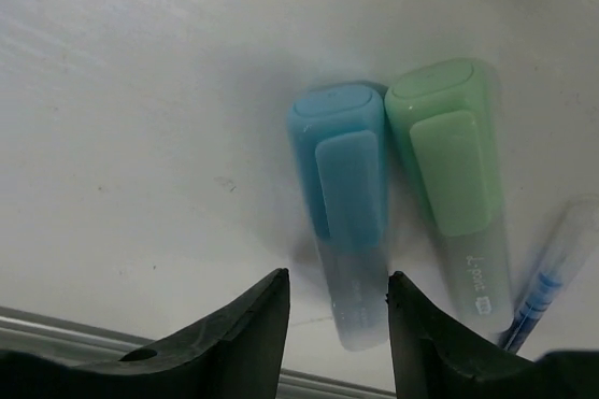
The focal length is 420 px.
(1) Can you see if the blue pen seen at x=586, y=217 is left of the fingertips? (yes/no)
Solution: no
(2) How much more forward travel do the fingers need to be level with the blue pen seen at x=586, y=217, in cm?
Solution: 0.9
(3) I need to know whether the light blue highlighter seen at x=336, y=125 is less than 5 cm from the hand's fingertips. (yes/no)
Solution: no
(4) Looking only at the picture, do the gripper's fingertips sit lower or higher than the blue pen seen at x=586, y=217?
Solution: lower
